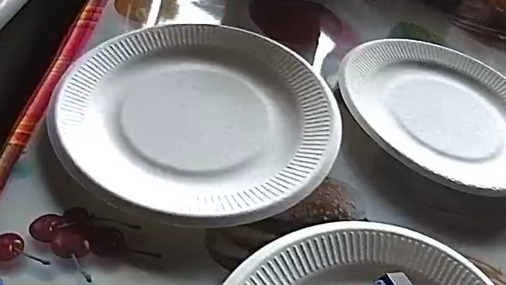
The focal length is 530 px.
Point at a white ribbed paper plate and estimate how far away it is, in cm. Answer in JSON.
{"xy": [193, 123], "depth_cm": 32.5}
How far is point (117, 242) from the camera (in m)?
0.262
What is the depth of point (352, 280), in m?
0.253
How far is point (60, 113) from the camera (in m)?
0.306
